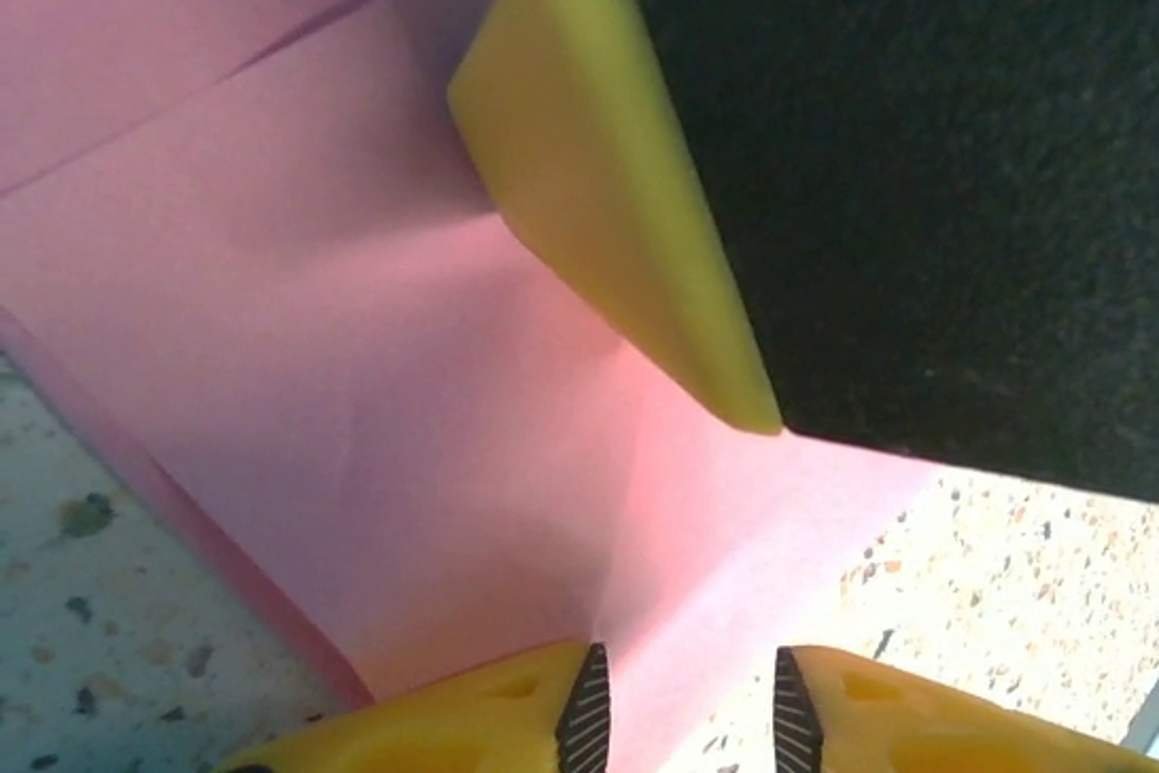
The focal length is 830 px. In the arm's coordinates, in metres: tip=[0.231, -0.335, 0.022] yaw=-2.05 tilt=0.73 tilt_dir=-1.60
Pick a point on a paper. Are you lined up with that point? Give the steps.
Paper: pixel (319, 296)
Spot straight below the gripper: (630, 643)
Error right in the picture ~ -0.033 m
Error up in the picture ~ 0.045 m
Picture right, in the arm's axes = (cos(yaw), sin(yaw)) = (cos(-2.05), sin(-2.05)) = (-0.461, -0.887)
Picture up, in the arm's axes = (-sin(yaw), cos(yaw)) = (0.887, -0.461)
Move = error right * picture right + error up * picture up = -0.033 * (-0.461, -0.887) + 0.045 * (0.887, -0.461) = (0.055, 0.009) m
Goal = tip + move = (0.231, -0.335) + (0.055, 0.009) = (0.286, -0.326) m
Distance to move = sqrt(0.055**2 + 0.009**2) = 0.056 m
Lined up (within 0.02 m)? 0.056 >= 0.02, so no
